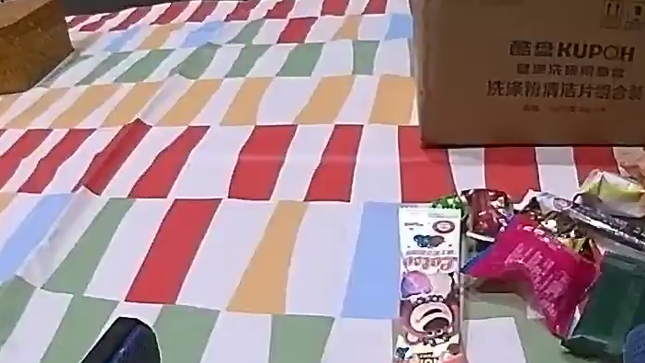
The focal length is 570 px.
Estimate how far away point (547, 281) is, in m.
0.301
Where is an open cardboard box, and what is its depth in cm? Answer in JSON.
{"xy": [554, 51], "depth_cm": 42.0}
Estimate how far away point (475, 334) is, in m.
0.301
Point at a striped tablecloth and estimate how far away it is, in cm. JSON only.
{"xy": [306, 254], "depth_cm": 36.2}
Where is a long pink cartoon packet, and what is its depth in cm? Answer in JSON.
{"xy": [430, 300], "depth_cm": 30.6}
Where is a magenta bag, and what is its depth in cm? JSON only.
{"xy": [536, 263], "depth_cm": 30.7}
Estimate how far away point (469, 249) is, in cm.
36.4
